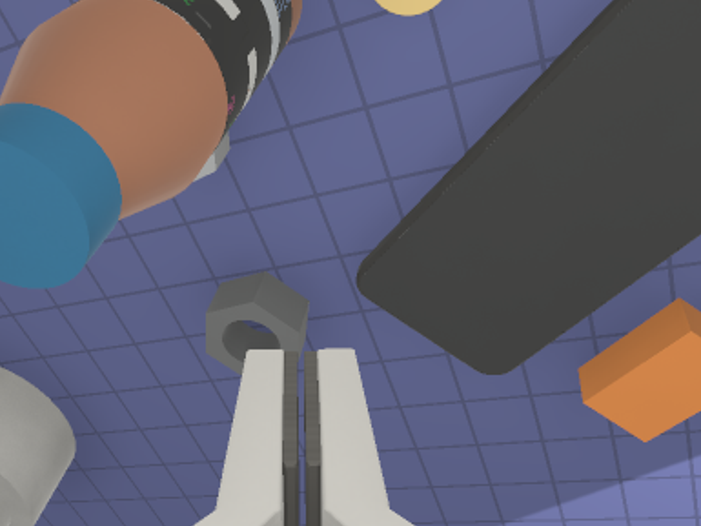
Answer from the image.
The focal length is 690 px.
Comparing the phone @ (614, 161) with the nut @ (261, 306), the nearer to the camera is the phone.
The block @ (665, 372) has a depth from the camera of 0.257 m.
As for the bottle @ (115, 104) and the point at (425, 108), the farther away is the point at (425, 108).
